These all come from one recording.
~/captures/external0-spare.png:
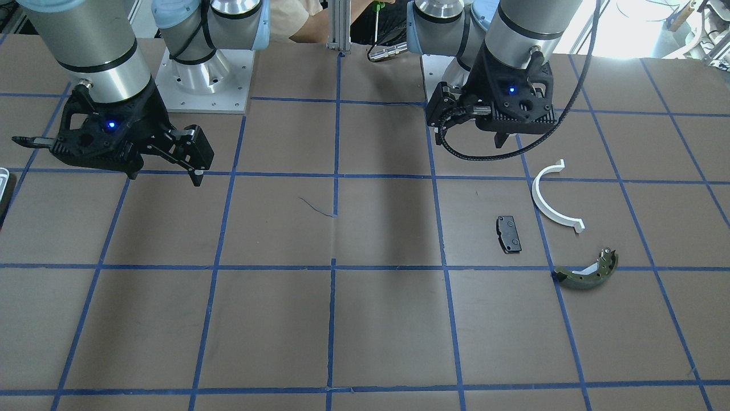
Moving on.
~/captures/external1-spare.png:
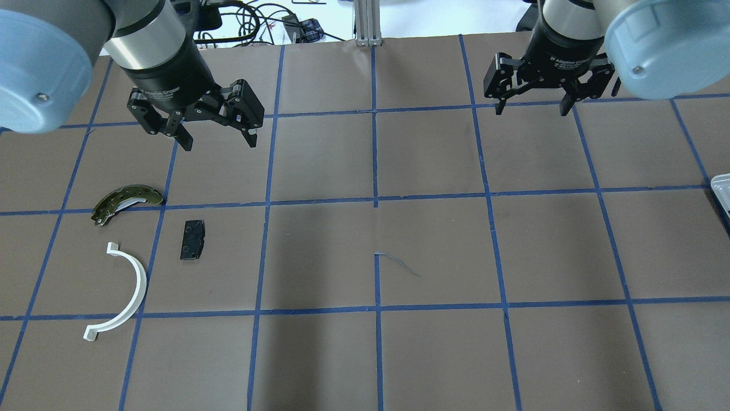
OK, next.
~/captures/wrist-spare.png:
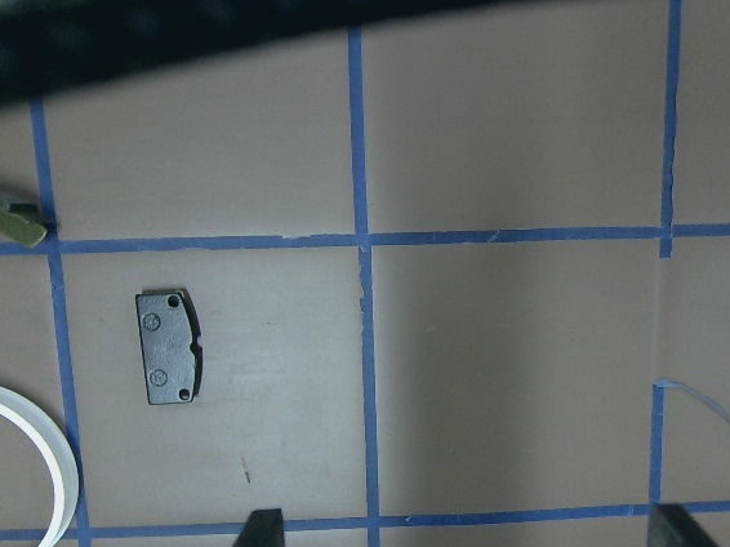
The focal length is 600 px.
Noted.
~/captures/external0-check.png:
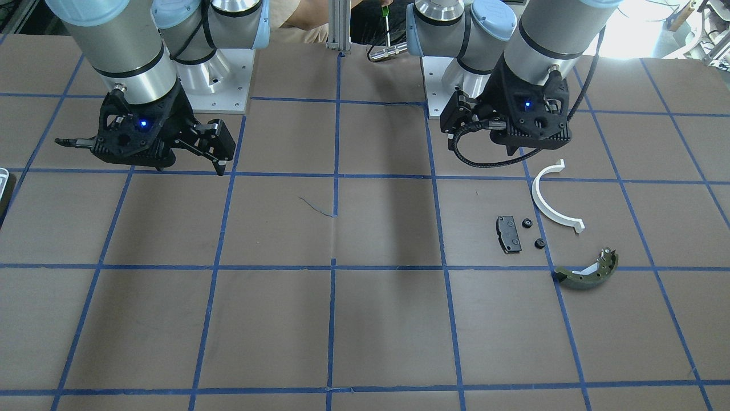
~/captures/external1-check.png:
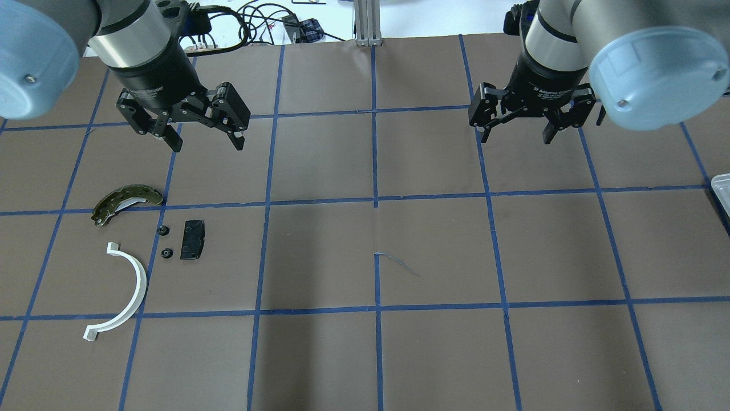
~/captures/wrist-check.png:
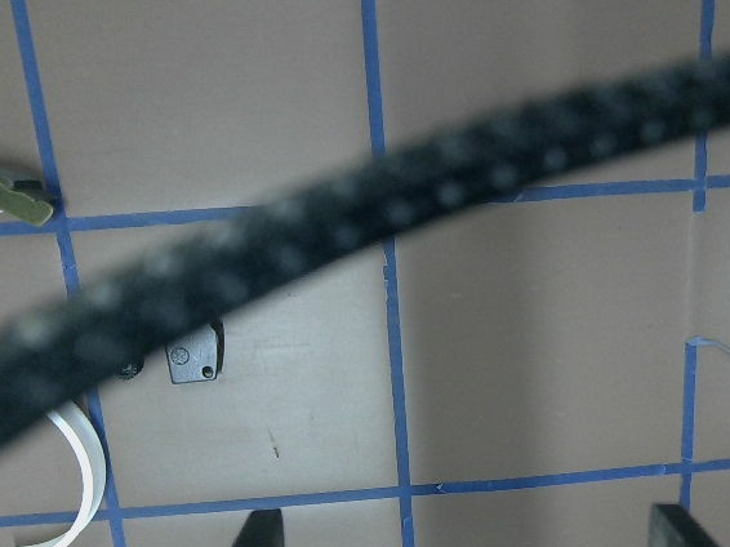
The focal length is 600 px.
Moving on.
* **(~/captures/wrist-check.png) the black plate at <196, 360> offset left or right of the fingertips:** 18.4 cm to the left
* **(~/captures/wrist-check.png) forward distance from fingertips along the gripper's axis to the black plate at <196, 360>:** 29.9 cm
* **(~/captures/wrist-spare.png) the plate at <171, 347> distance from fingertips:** 37.1 cm
